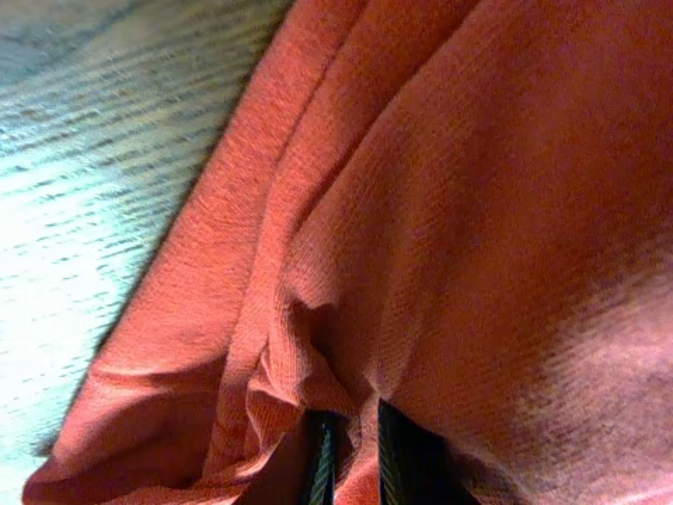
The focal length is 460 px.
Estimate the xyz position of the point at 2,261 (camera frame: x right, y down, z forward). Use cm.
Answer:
(-5.5, 0.2, 7.7)

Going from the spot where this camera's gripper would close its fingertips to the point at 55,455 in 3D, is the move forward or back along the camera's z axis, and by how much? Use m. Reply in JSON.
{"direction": "forward", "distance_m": 0.024}

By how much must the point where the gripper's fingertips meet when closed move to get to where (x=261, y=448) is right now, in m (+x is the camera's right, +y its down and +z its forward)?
(-0.021, 0.011, 0.010)

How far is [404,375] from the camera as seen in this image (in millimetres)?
77

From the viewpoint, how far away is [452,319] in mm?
71

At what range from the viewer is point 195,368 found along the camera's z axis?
9.9 centimetres

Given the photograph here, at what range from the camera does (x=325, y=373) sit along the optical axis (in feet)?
0.285

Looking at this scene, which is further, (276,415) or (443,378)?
(276,415)

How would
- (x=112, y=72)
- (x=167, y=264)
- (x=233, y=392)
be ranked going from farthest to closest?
(x=233, y=392)
(x=167, y=264)
(x=112, y=72)

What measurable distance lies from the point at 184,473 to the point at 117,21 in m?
0.112

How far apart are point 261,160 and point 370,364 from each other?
40 mm

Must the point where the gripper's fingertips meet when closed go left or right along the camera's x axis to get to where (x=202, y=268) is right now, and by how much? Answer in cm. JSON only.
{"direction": "left", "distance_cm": 2.8}

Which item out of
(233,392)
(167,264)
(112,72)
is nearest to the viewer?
(112,72)

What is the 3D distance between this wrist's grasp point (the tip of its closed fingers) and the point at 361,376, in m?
0.015

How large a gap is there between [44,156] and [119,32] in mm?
22

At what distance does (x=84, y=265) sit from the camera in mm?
81

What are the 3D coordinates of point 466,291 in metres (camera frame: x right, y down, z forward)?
(0.020, 0.006, 0.069)

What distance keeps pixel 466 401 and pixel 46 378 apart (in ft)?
0.294

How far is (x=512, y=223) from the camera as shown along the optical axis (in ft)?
0.210

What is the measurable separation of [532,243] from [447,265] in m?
0.014

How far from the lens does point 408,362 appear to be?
0.250 feet

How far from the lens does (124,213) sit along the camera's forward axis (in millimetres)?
75

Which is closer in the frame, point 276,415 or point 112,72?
point 112,72

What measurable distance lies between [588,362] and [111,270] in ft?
0.260

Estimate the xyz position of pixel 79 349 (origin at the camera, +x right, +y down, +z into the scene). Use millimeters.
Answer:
(-53, 20, 97)

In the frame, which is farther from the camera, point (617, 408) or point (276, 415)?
point (276, 415)

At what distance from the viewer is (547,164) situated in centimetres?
6.0
